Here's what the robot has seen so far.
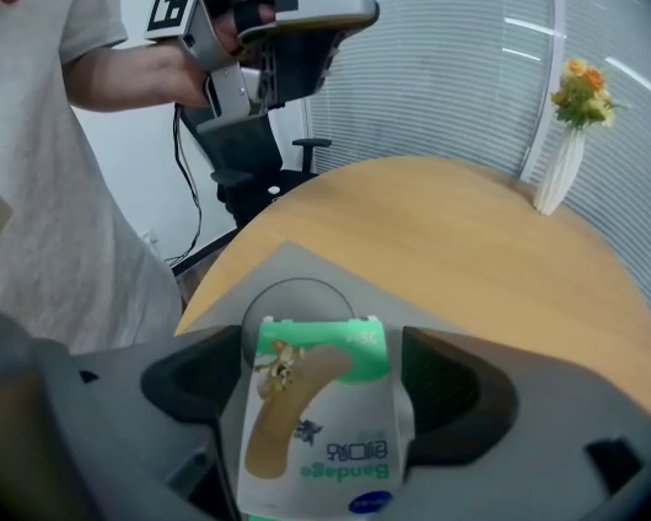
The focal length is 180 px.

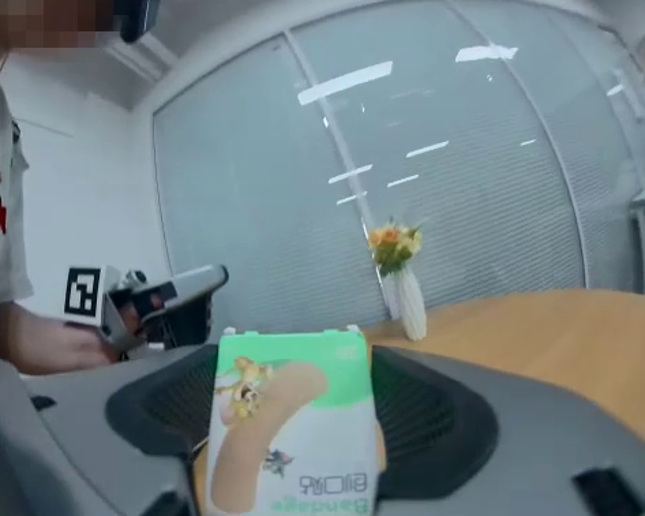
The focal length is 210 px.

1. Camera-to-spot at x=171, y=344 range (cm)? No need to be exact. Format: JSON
{"result_cm": 20}
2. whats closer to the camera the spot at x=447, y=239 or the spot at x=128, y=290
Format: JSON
{"result": "spot at x=128, y=290"}
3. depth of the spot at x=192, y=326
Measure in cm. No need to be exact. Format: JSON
{"result_cm": 22}
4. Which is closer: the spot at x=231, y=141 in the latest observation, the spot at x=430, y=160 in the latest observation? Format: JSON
{"result": "spot at x=430, y=160 in the latest observation"}
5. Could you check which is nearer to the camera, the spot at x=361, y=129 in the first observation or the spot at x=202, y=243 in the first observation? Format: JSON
{"result": "spot at x=361, y=129 in the first observation"}
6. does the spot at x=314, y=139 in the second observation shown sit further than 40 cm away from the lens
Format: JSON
{"result": true}
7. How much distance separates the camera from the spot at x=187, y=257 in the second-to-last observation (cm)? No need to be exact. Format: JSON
{"result_cm": 133}
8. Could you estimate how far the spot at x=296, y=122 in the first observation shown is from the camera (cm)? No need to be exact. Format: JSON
{"result_cm": 118}
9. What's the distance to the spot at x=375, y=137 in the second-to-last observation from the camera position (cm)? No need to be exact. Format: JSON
{"result_cm": 83}
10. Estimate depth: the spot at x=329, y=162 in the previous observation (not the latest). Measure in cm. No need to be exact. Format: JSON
{"result_cm": 119}
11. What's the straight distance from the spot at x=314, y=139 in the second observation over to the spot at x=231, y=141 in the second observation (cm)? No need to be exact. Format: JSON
{"result_cm": 44}
